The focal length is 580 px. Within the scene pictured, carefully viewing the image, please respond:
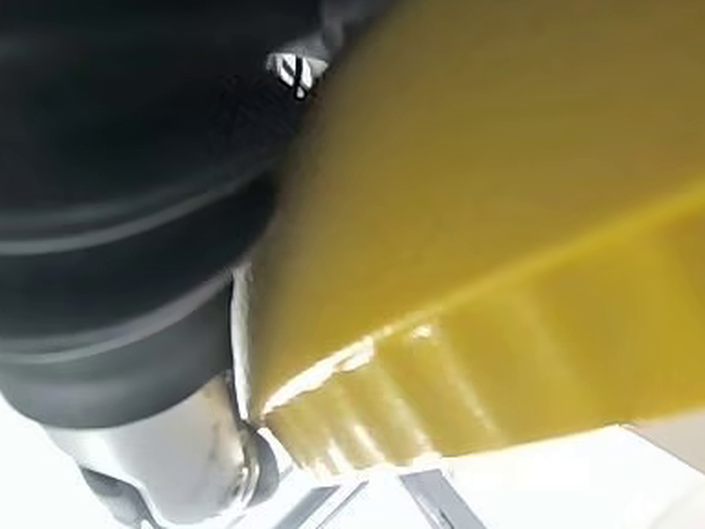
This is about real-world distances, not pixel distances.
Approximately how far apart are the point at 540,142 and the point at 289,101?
1.16 inches

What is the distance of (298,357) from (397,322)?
0.015 metres

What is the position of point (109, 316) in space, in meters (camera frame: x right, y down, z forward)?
(-0.025, 0.006, 0.063)

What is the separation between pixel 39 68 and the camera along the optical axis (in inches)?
1.93

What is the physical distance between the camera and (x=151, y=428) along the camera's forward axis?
0.287 ft

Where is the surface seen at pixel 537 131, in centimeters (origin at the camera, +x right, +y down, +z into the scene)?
(1.4, -1.0, 4.3)

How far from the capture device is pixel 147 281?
0.209ft

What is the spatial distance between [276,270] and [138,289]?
14 mm

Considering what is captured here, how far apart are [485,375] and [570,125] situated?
2.1cm

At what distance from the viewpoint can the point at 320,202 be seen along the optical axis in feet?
0.191

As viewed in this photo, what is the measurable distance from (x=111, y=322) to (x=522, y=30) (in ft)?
0.161

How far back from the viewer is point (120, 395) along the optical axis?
0.266 ft

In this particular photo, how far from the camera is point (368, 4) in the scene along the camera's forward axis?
0.177 ft

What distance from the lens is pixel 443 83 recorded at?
49 mm

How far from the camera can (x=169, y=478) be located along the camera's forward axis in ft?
0.322

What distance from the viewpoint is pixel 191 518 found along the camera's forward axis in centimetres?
11.2

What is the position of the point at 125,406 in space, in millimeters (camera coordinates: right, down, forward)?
(-31, 20, 82)

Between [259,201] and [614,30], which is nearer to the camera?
[614,30]

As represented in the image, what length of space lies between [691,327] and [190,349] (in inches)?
2.36
